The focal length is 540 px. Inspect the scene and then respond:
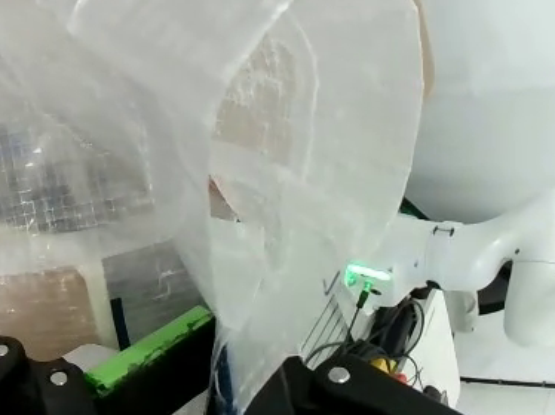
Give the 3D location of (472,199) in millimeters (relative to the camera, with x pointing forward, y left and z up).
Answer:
(1816, -688, 19)

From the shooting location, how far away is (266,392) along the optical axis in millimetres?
98

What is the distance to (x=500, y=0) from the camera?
124.3 centimetres

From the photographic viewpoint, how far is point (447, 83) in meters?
1.52

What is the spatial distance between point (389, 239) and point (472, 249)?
13.9 centimetres

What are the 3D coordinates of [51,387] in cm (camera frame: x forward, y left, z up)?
(9.5, 4.3, -3.6)

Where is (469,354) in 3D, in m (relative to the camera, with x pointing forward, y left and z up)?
(2.248, -0.857, -0.668)

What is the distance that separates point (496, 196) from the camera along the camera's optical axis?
175.1cm

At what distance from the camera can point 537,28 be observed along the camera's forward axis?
125.1 cm

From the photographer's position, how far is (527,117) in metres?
1.47

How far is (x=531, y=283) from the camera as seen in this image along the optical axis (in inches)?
29.72

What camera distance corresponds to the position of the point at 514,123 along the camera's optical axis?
1.51 metres

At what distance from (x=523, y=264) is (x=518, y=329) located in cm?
10.8

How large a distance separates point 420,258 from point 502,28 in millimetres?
824

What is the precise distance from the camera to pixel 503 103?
1472 mm

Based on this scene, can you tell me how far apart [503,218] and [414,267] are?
16.0 centimetres

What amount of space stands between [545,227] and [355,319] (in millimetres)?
354

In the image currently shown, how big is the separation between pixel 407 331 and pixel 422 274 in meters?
0.23
